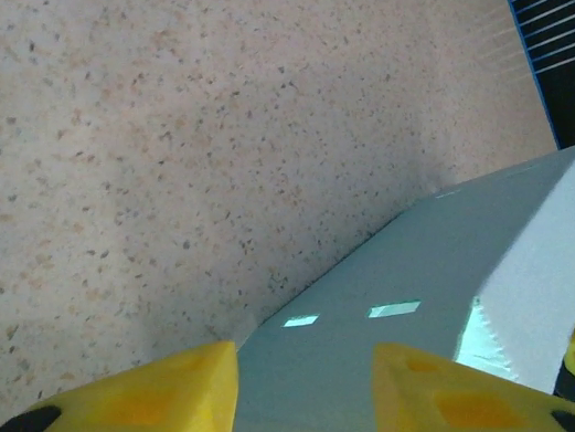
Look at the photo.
Which one is more distant from the lens: the surface at (19, 207) or the box located at (408, 261)? Depth comparison of the surface at (19, 207) and the box located at (408, 261): the farther is the box located at (408, 261).
is the surface at (430, 99) closer than 200 millimetres to the camera
Write 1 for yes and 0 for no. 0
Tell which is farther away: the surface at (371, 158) or the surface at (151, 262). Depth comparison of the surface at (371, 158) and the surface at (151, 262): the farther is the surface at (371, 158).
which is nearer, the surface at (307, 385) or the surface at (123, 261) Between the surface at (307, 385) and the surface at (123, 261), the lens is nearest to the surface at (307, 385).
